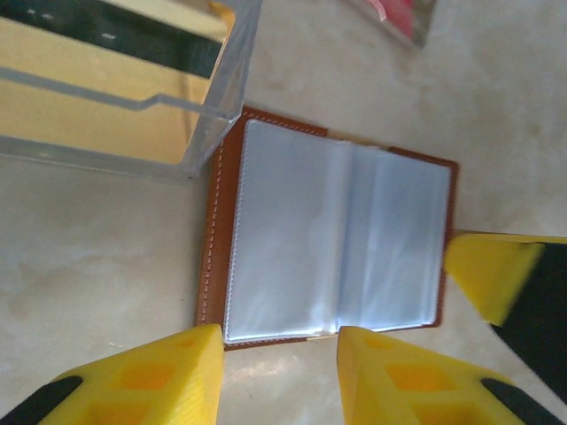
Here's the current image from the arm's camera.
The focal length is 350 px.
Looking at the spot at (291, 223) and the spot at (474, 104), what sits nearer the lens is the spot at (291, 223).
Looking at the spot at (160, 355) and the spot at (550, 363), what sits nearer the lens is the spot at (160, 355).
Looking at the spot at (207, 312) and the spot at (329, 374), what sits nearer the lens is the spot at (207, 312).
